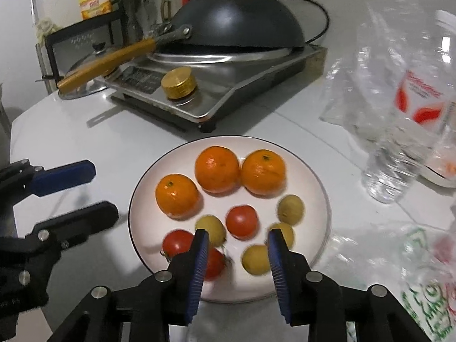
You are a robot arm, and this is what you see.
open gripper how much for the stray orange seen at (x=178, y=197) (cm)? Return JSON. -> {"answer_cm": 3.8}
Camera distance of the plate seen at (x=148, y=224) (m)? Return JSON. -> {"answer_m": 0.185}
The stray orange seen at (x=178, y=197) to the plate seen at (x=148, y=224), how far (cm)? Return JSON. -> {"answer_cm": 4.1}
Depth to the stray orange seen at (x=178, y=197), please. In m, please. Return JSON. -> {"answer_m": 0.181}
